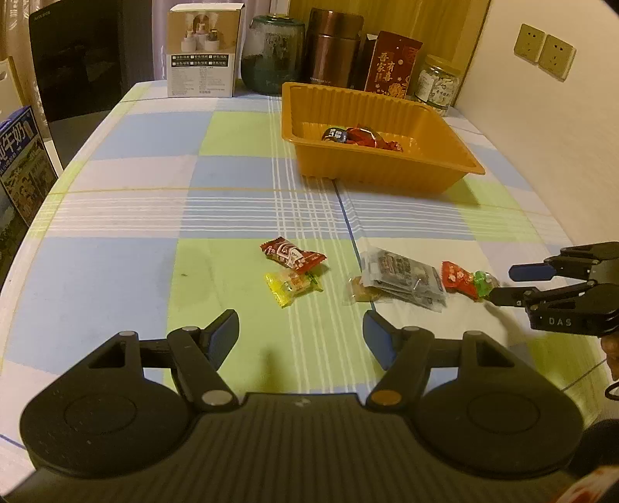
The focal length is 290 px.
Could you tell me how far apart the yellow candy @ (292,285) and the spot at (246,244) really are? Don't use digits.
Sixty-six millimetres.
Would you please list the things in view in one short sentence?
I can see a checked tablecloth, wrapped snacks, an orange plastic basket, jars, boxes, a wall socket and black grippers.
Let me know the depth of the spot at (246,244). Don't use digits.
Two hundred seventy-two millimetres.
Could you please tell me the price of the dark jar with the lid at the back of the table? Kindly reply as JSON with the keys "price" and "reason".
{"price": null, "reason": "The price can't be told from the photo."}
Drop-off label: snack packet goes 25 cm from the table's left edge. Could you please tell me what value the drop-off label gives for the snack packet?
The label gives 25 cm from the table's left edge.
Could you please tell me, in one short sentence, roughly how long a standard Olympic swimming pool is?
A standard Olympic swimming pool is 50 metres long.
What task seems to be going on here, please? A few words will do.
Sorting wrapped snacks into a container.
